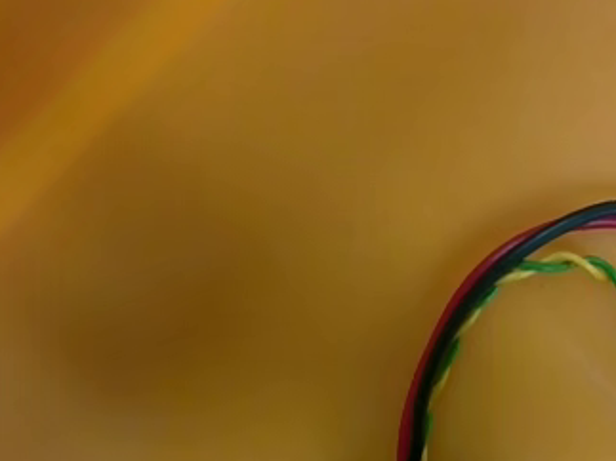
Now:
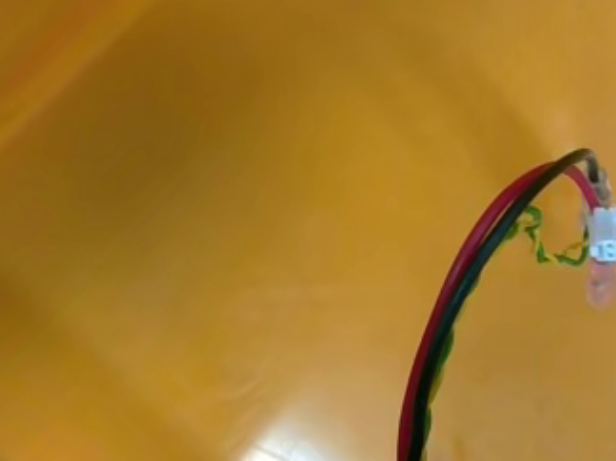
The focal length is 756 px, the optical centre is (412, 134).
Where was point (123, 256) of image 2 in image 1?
out of view
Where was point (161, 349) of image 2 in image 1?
out of view
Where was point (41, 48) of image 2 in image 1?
out of view
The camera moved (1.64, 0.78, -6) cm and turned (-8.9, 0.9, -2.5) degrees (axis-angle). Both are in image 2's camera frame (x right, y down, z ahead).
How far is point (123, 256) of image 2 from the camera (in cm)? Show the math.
Match in image 1: out of view, so can't triangulate
Depth by eye ≈ 16.9 cm
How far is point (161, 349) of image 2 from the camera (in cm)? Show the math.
Match in image 1: out of view, so can't triangulate
Depth by eye ≈ 17.6 cm
